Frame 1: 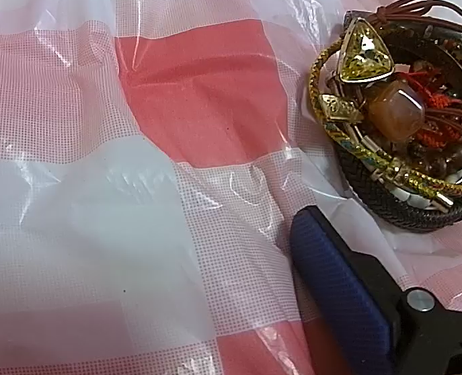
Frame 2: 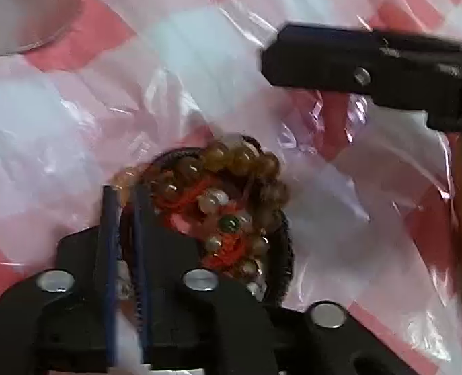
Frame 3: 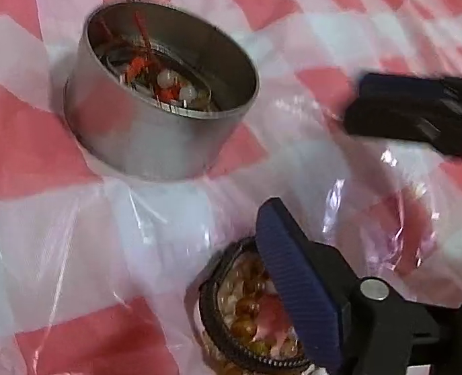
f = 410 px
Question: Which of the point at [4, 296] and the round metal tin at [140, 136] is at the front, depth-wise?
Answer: The point at [4, 296].

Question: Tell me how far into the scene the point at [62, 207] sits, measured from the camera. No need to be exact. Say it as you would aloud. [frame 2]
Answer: One hundred thirty-nine millimetres.

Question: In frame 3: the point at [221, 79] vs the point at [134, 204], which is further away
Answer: The point at [221, 79].

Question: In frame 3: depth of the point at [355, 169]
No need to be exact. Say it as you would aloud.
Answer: Two hundred seventy-three millimetres.

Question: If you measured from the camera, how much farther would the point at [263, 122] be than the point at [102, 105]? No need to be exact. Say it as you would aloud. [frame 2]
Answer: Thirty-nine millimetres.

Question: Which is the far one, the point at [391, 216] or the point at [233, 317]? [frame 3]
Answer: The point at [391, 216].

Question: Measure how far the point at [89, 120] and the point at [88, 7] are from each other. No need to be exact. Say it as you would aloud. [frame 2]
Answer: Seventy-four millimetres.

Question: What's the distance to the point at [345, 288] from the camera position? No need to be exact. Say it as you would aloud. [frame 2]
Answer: One hundred eighty-one millimetres.

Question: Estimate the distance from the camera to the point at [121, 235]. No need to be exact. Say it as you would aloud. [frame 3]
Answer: One hundred seventy-four millimetres.

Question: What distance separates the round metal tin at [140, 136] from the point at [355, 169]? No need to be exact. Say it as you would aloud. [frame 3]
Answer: One hundred fifty-four millimetres.

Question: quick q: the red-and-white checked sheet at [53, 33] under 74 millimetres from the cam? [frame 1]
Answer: No.

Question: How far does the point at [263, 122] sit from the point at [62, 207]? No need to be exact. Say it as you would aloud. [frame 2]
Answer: One hundred eight millimetres.

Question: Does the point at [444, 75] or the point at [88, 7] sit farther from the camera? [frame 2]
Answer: The point at [88, 7].

